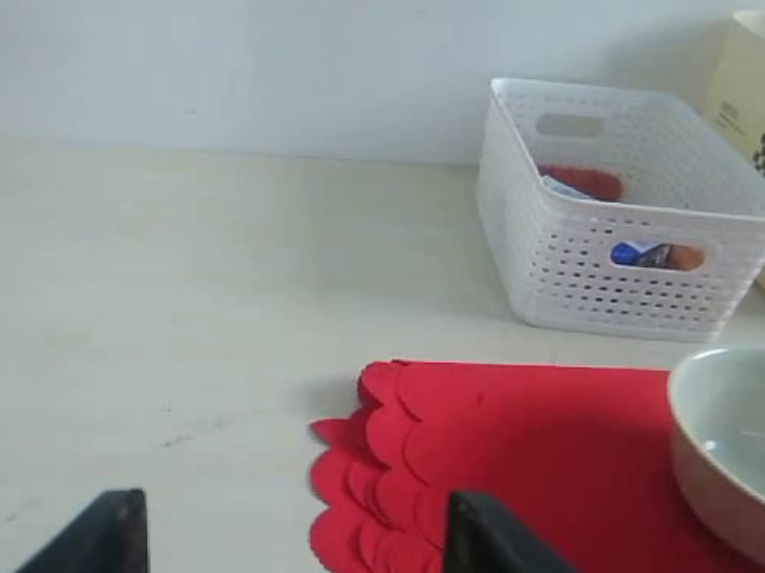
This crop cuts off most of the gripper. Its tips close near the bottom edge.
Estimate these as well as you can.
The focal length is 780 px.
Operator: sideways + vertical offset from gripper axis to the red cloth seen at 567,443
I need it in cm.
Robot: right by 13.4, down by 11.4
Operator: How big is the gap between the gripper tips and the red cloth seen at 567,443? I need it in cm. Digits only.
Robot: 30.2
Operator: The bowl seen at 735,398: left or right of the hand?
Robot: right
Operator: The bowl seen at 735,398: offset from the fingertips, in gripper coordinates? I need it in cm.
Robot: right by 21.2, down by 8.9, forward by 24.7
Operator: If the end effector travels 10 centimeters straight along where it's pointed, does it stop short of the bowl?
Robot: yes
